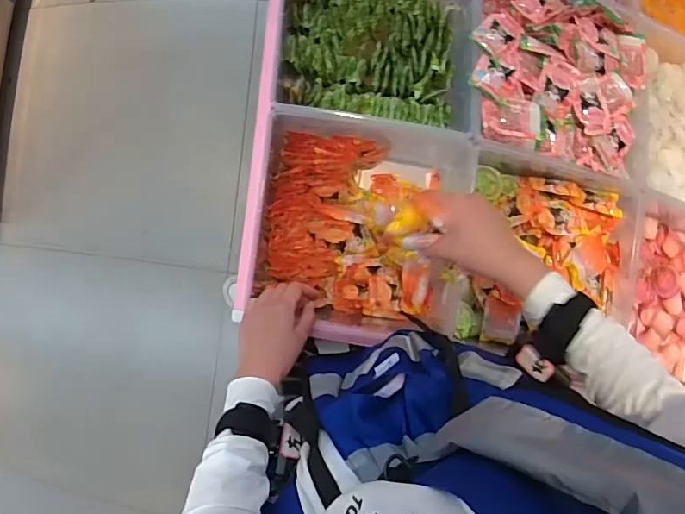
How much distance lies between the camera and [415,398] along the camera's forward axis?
0.419 m

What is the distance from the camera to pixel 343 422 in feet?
1.439

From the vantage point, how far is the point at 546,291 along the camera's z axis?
1.495 ft

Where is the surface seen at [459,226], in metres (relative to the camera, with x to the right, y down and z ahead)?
(0.119, -0.032, 0.525)

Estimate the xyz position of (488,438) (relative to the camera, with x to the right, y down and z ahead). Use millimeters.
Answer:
(83, 93, 269)

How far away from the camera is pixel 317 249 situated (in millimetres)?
719

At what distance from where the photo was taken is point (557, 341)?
1.472 feet

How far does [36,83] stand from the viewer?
138.5cm

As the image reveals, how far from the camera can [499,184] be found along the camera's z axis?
0.688 m

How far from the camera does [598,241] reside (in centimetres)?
64.1

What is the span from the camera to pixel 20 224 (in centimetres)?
140.3

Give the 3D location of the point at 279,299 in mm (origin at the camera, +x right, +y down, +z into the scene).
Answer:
(-70, 47, 588)

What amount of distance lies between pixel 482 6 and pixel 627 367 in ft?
1.530
